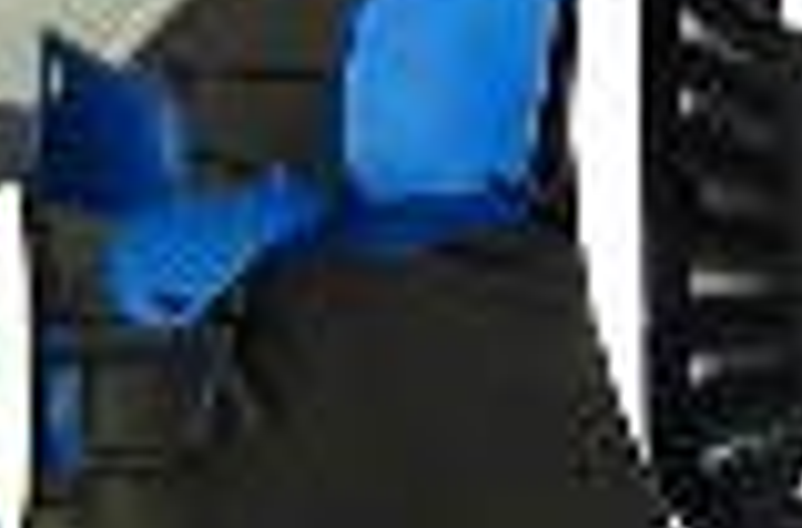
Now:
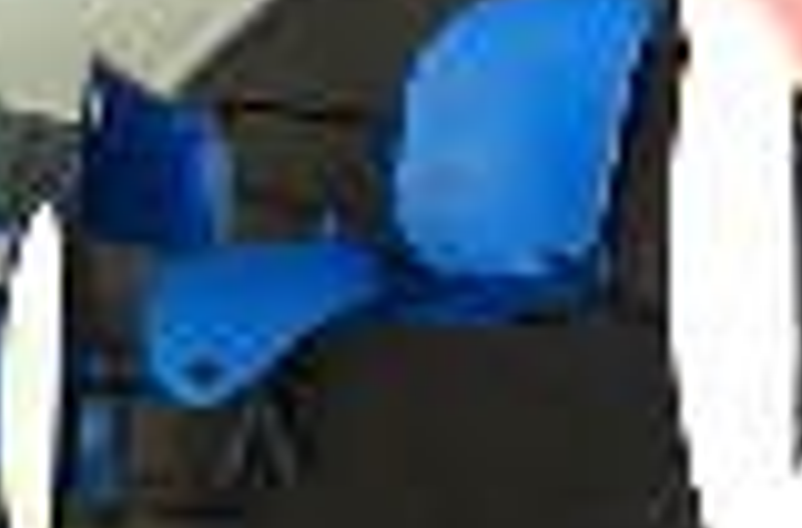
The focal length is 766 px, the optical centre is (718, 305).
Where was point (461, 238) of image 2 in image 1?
[406, 175]
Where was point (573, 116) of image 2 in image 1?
[504, 54]
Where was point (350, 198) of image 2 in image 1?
[296, 151]
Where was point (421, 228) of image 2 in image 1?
[369, 168]
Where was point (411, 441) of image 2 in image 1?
[368, 387]
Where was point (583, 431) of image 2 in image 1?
[531, 362]
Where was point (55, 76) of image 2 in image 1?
out of view
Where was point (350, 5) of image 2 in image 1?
out of view
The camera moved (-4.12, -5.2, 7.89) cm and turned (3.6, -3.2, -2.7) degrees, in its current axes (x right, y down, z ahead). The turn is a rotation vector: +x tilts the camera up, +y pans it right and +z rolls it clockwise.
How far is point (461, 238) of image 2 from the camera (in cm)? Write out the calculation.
Match in image 1: (406, 175)
Lens distortion: too large to triangulate
Depth by eye ≈ 102.5 cm
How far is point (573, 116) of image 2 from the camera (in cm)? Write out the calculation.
Match in image 1: (504, 54)
Lens distortion: too large to triangulate
Depth by eye ≈ 95.7 cm
